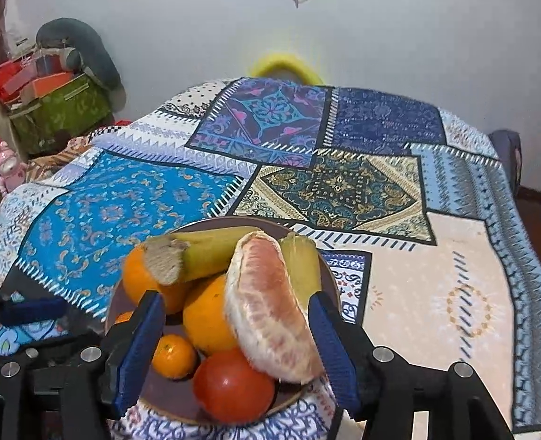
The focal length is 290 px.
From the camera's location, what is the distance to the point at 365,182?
37.9 centimetres

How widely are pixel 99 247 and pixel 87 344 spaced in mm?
175

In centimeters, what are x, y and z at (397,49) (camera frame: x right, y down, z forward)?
(55.2, -70.7, 98.5)

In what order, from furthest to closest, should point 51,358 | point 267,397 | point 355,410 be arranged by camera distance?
point 267,397
point 51,358
point 355,410

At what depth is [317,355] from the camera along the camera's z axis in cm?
16.1

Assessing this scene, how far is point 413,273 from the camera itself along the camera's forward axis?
0.26 m

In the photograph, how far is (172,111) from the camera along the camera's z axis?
484 millimetres

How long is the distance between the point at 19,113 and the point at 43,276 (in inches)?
55.38

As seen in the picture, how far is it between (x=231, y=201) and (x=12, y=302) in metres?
0.27

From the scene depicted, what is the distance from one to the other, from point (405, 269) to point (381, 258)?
27mm

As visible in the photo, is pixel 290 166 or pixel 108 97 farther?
pixel 108 97

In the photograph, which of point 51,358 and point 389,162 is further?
point 389,162

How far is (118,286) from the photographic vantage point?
23.8 centimetres

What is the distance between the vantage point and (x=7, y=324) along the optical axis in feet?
0.40

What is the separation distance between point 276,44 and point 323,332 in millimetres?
1280

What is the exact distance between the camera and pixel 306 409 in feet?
0.58

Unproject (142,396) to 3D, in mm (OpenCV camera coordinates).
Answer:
(-88, 127, 166)

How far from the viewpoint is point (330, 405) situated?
179 mm

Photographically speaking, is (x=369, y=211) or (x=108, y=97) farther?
(x=108, y=97)

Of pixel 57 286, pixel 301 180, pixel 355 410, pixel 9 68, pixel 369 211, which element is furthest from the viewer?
pixel 9 68

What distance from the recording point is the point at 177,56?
3.949ft

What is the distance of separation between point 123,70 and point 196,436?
1651 mm

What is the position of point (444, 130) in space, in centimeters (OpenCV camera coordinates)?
(30.3, -15.2, 42.0)
